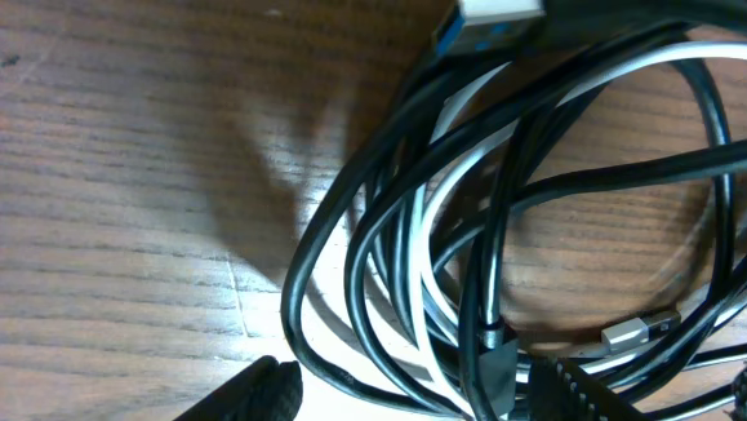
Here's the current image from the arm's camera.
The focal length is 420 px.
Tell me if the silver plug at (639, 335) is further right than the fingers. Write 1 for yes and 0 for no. 1
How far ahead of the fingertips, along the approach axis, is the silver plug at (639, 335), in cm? It's 3.8 cm.
